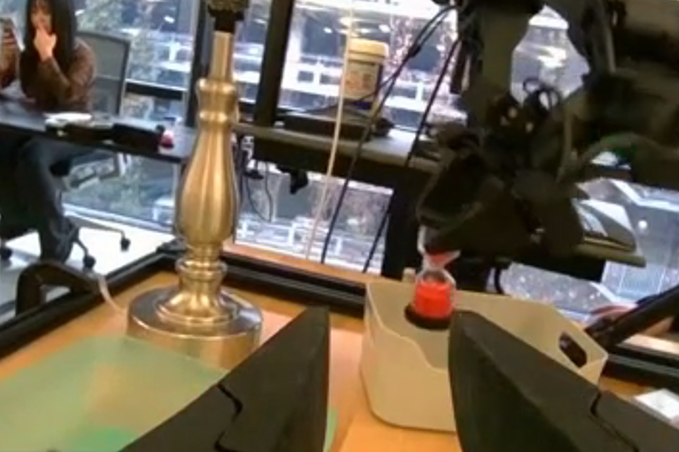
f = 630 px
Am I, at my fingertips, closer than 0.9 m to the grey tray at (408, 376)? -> Yep
